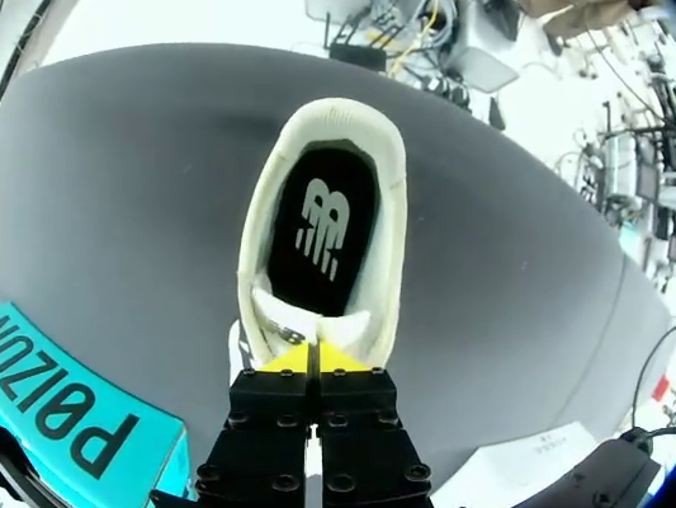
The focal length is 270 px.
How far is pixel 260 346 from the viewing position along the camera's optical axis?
122 millimetres

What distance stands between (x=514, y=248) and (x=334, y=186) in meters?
0.194

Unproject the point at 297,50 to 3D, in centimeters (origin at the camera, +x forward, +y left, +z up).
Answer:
(72.7, 12.7, 70.6)

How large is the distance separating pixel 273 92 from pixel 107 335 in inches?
11.96

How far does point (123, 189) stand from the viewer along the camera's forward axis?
0.595 feet

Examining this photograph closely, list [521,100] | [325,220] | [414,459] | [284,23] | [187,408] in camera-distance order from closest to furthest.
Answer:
[414,459] → [325,220] → [187,408] → [284,23] → [521,100]

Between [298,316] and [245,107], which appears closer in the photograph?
[298,316]

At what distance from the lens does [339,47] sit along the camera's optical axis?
72.2 cm

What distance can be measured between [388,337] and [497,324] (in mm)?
194

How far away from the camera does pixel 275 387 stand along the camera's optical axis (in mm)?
78

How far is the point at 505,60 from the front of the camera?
1.918 feet

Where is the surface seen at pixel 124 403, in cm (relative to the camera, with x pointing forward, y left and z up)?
(20.2, 24.3, -18.1)

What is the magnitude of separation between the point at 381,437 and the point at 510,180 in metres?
0.247

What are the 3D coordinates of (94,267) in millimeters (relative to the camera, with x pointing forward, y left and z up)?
(190, 248, -18)

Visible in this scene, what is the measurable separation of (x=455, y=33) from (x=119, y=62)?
3.291ft

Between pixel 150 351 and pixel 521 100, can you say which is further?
pixel 521 100

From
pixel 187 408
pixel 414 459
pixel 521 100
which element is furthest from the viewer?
pixel 521 100

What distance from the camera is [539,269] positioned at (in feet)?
0.770

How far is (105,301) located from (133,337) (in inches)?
1.92

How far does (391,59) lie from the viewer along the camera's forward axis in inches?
29.29

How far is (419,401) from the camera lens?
0.247 meters

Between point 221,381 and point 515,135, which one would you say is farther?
point 515,135

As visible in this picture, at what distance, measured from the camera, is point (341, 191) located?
159mm
